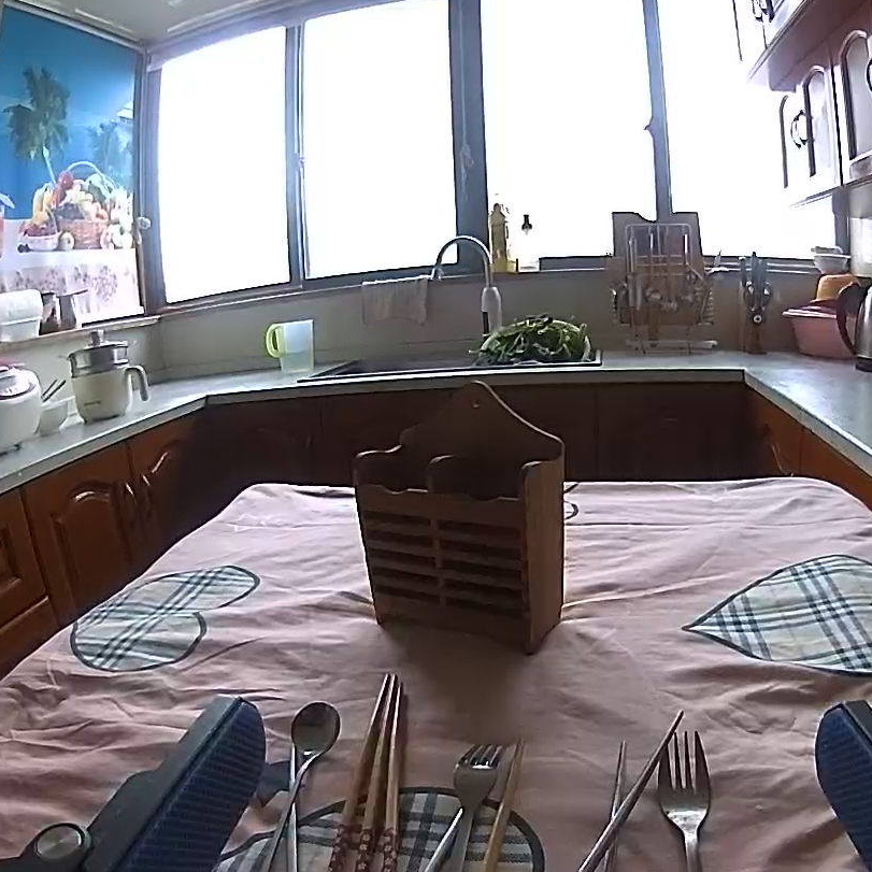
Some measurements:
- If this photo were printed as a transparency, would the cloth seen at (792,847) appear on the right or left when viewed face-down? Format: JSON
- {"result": "left"}
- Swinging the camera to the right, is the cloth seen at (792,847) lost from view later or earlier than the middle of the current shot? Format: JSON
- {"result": "later"}
